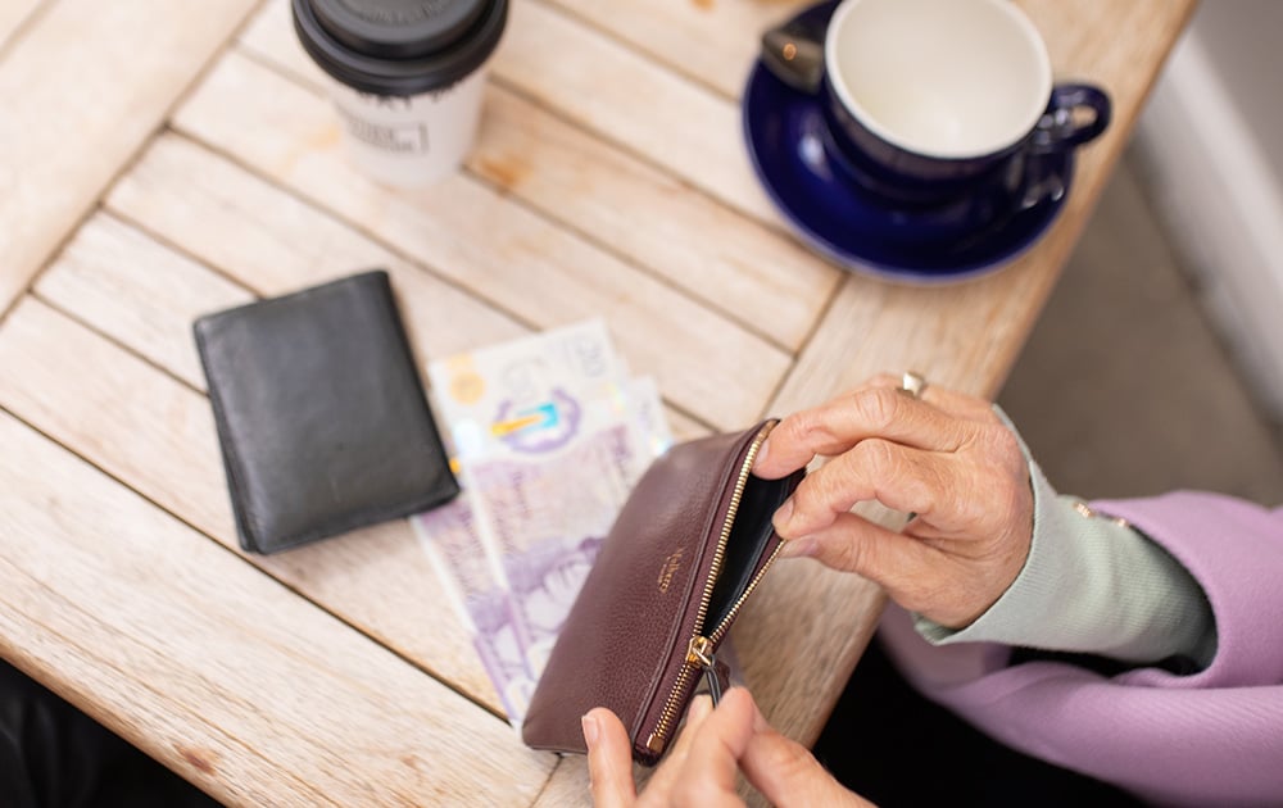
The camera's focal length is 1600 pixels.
The wooden slat at <489, 248> less wide than 60 mm? Answer yes or no. -> yes
For a two-finger grasp, how wide is the twenty pound note at <533, 488>, in millimetres? -> 62
Set the gripper width for the black leather wallet: how wide is it, in millimetres? -> 88
Tell me the distance from the viewpoint to the black leather wallet. (Unit: millimetres) -> 586
In the real world, how long is the purse zipper, in millimetres? -> 111
Longest visible extent of the twenty pound note at <533, 488>, in millimetres? -> 150
The burgundy leather purse: how long, in millimetres? -> 126
